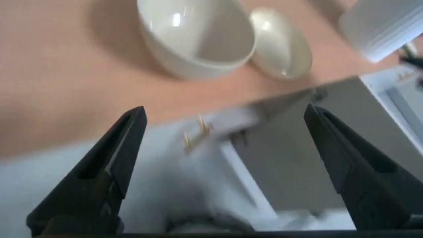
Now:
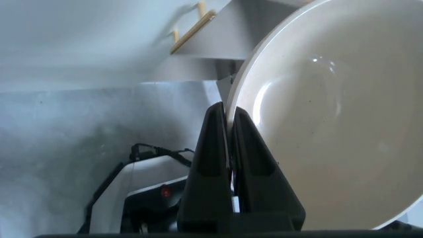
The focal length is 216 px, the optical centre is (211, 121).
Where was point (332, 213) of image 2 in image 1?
out of view
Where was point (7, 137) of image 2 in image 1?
out of view
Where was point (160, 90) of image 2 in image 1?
[181, 165]
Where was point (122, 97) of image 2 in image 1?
[150, 181]
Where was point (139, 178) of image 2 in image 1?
out of view
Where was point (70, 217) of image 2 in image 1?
out of view
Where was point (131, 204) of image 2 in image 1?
out of view
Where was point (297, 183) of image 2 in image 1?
out of view
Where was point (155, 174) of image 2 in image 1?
out of view
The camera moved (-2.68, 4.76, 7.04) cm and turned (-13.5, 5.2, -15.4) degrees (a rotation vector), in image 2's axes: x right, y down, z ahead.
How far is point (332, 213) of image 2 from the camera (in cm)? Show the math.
Match in image 1: out of view, so can't triangulate
Estimated depth ≈ 14.9 cm
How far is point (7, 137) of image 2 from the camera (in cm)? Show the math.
Match in image 1: out of view, so can't triangulate
Estimated depth ≈ 67.3 cm
